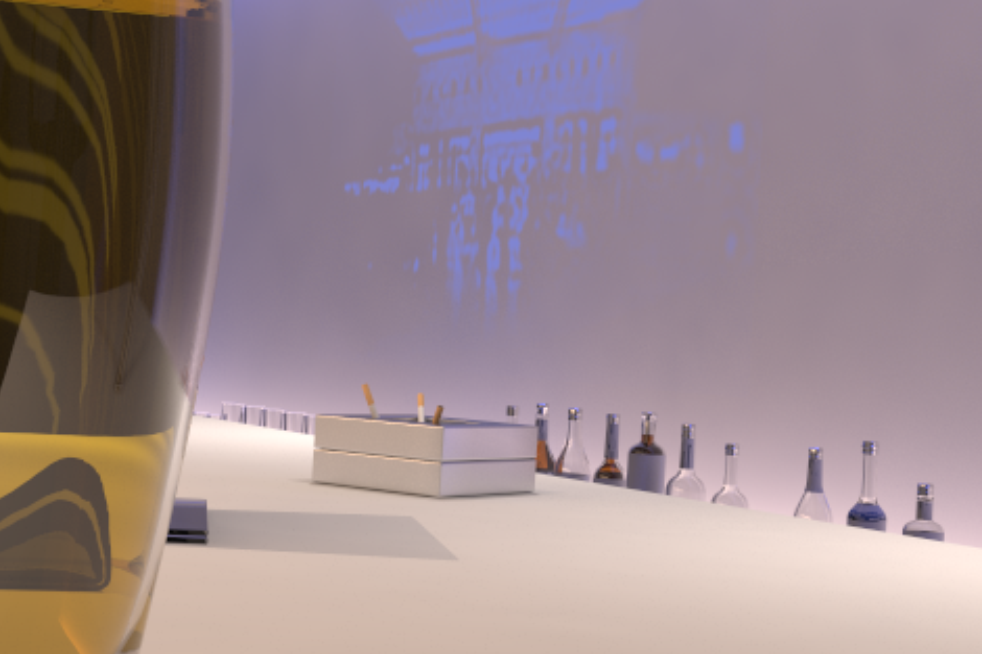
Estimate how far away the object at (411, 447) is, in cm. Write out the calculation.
Edge pixels: (313, 446), (535, 454)
Actual size: about 16.7 cm
Size in pixels = sqrt((535 - 313)^2 + (454 - 446)^2) = 222 px
Focal length: about 1850 px
Depth = focal length * actual size / size in pixels = 1850 * 16.7 / 222 = 139.2 cm
